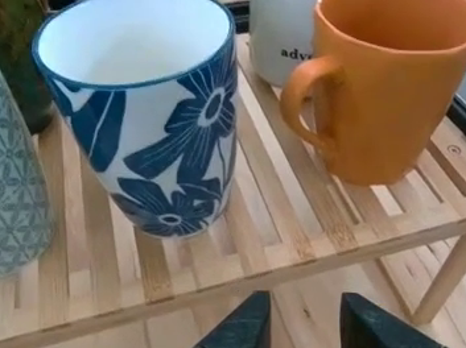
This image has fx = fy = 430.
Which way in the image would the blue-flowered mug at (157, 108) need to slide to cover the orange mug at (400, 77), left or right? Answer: Right
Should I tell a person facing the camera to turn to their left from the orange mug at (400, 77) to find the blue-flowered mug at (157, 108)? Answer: No
